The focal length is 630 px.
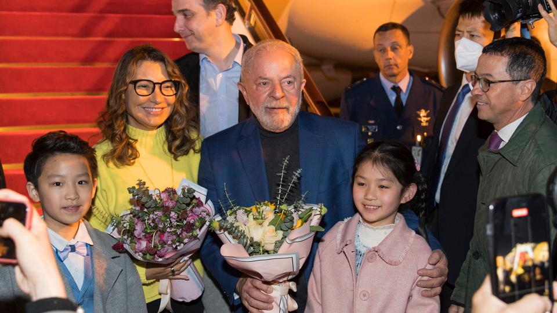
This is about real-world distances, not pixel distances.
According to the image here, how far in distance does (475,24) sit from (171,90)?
2.00 metres

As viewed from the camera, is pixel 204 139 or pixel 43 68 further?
pixel 43 68

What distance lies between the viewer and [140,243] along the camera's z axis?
2.55 m

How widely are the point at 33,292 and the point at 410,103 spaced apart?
448 centimetres

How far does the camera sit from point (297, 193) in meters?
2.88

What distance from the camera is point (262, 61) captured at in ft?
9.48

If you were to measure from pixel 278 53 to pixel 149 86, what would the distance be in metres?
0.68

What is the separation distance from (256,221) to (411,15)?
23.1ft

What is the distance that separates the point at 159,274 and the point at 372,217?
1.01 meters

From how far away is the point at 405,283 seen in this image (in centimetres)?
254

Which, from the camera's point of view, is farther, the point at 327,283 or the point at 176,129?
the point at 176,129

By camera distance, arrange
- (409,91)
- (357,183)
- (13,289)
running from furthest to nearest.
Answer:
1. (409,91)
2. (357,183)
3. (13,289)

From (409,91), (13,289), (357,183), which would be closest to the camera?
(13,289)

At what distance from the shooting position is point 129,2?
6738 millimetres

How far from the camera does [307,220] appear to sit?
7.95 feet

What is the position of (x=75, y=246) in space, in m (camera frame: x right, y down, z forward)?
(-0.84, 0.37, 2.60)

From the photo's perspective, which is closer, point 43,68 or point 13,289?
point 13,289

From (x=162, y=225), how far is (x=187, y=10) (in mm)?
1937

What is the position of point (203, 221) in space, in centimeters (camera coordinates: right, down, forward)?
(-31, 27, 257)

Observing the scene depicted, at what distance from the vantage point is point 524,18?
309 centimetres

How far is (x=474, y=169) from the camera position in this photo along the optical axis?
3.44 m

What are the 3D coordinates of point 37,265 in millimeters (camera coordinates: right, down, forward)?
(-495, 223, 1288)

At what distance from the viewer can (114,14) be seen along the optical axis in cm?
651
